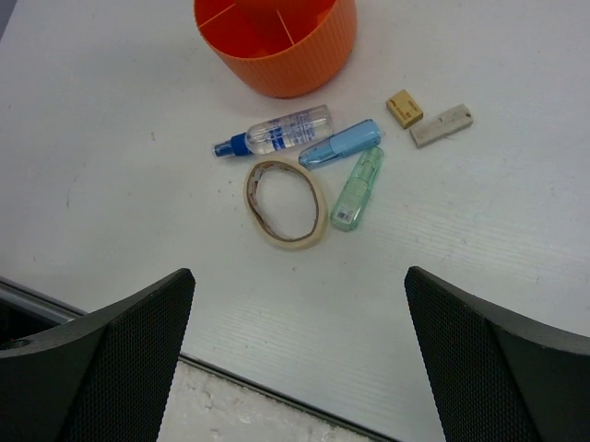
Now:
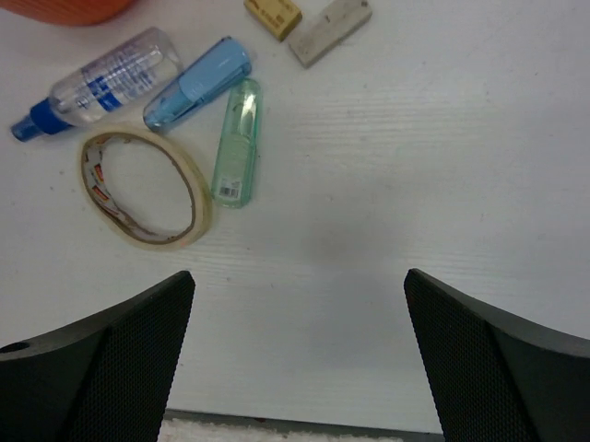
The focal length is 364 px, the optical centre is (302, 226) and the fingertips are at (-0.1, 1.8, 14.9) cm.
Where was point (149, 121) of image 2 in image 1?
[302, 160]
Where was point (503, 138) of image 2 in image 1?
[562, 223]
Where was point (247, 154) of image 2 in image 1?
[364, 194]
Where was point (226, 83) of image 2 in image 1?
[361, 146]
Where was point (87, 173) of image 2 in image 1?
[250, 184]
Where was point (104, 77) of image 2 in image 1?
[282, 128]
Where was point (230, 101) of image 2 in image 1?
[360, 158]
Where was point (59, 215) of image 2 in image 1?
[217, 210]
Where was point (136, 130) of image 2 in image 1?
[292, 163]
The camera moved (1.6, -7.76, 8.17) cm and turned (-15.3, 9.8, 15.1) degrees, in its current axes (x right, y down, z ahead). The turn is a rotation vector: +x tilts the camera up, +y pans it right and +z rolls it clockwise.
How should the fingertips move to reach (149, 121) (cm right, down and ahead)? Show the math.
Same point in image 1: (302, 160)
Lens distortion: small
Without the rotation = (302, 160) rotated by (15.3, -9.8, -15.1) degrees = (204, 62)
Disparity in y = 62 − 121 = -59 px
Pixels from centre = 62 − 226 = -164 px
Depth = (focal length × move down − pixels from centre × move ahead) ÷ disparity = (364 × (-7.76) − (-164) × 8.17) ÷ (-59) = (-2824.64 − (-1339.88)) ÷ (-59) = -1484.76 ÷ (-59) = 25.2 cm
Right of the camera ≈ -10.6 cm
Down from the camera ≈ -7.4 cm
Offset = (right, down, depth) − fingertips = (-10.6, -7.4, 25.2) − (-0.1, 1.8, 14.9) = (-10.5, -9.2, 10.3) cm
Between the fingers? no
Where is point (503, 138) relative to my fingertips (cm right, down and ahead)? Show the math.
Same point in image 1: (562, 223)
Lens distortion: small
Without the rotation = (562, 223) rotated by (15.3, -9.8, -15.1) degrees = (469, 71)
Disparity in y = 71 − 138 = -67 px
Pixels from centre = 71 − 226 = -155 px
Depth = (focal length × move down − pixels from centre × move ahead) ÷ disparity = (364 × (-7.76) − (-155) × 8.17) ÷ (-67) = (-2824.64 − (-1266.35)) ÷ (-67) = -1558.29 ÷ (-67) = 23.3 cm
Right of the camera ≈ 13.0 cm
Down from the camera ≈ -5.7 cm
Offset = (right, down, depth) − fingertips = (13.0, -5.7, 23.3) − (-0.1, 1.8, 14.9) = (13.1, -7.5, 8.4) cm
Between the fingers? no
